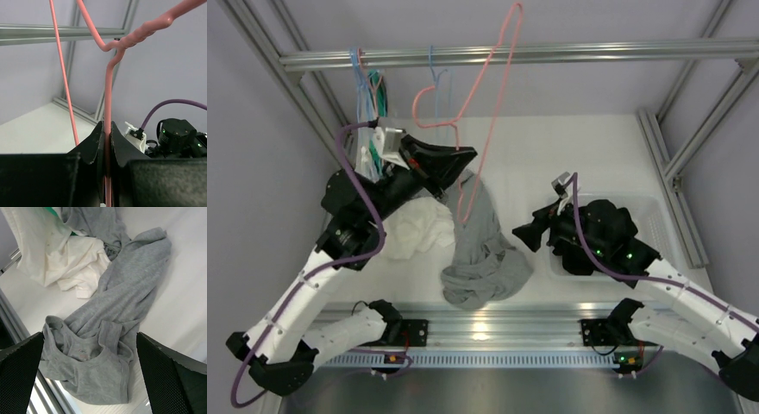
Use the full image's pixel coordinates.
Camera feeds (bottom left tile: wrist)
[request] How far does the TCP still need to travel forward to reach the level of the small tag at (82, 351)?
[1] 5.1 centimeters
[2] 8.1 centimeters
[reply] 2
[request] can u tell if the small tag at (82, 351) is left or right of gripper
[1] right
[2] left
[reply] 2
